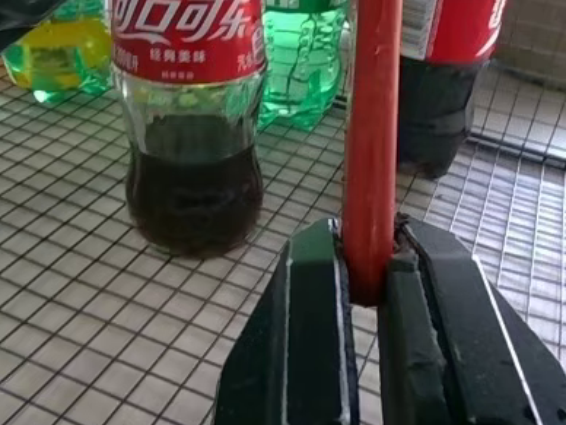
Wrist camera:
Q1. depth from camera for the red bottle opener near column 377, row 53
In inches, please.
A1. 3.2 inches

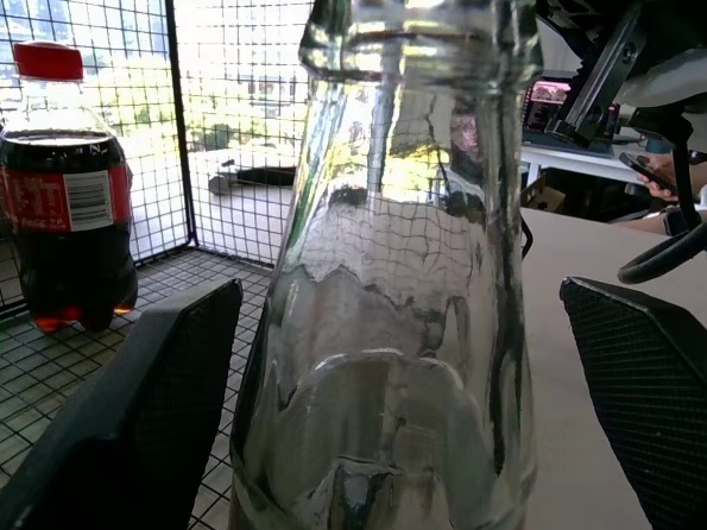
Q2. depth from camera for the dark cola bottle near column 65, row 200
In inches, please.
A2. 10.1 inches

